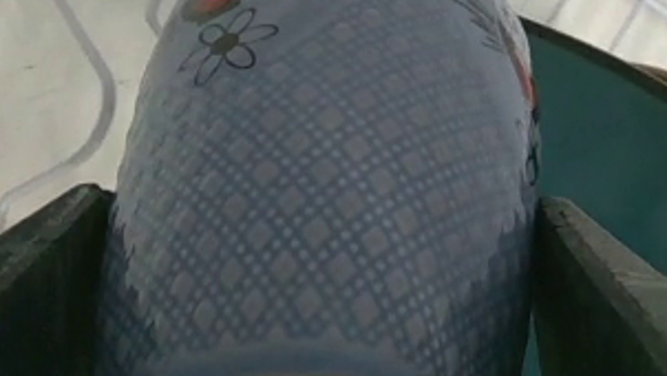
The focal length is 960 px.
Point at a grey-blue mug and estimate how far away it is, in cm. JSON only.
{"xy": [325, 191], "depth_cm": 11.0}
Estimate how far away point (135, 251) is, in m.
0.115
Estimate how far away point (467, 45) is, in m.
0.135
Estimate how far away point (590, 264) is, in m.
0.110
